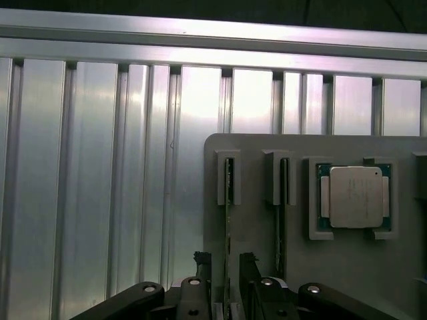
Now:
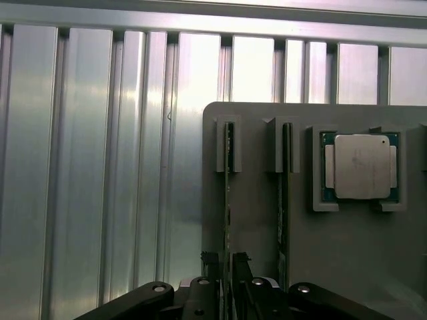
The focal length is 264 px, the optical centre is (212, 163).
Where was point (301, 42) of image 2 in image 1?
[298, 74]
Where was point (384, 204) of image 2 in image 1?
[377, 232]
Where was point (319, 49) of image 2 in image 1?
[316, 81]
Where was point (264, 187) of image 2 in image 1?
[262, 215]
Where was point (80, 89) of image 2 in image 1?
[87, 120]
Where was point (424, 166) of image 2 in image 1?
[416, 194]
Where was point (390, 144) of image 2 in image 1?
[383, 175]
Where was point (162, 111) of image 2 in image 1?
[165, 139]
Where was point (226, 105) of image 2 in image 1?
[226, 136]
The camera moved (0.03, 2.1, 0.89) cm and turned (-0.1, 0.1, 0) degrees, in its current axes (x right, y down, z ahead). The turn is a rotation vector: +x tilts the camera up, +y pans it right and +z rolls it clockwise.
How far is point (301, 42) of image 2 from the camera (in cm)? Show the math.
Same point in image 1: (298, 74)
Lens distortion: small
Without the rotation = (298, 74) rotated by (0.1, -0.1, 0) degrees = (298, 74)
Disparity in y = 74 − 42 = 32 px
Pixels from centre = 74 − 163 = -89 px
Depth = (focal length × move down − pixels from centre × move ahead) / disparity = (264 × 2.1 − (-89) × 0.89) / 32 = (554.4 − (-79.21)) / 32 = 633.61 / 32 = 19.8 cm
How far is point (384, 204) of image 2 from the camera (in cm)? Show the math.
Same point in image 1: (377, 232)
Lens distortion: small
Without the rotation = (377, 232) rotated by (0.1, -0.1, 0) degrees = (376, 231)
Disparity in y = 231 − 204 = 27 px
Pixels from centre = 231 − 163 = 68 px
Depth = (focal length × move down − pixels from centre × move ahead) / disparity = (264 × 2.1 − 68 × 0.89) / 27 = (554.4 − 60.52) / 27 = 493.88 / 27 = 18.3 cm
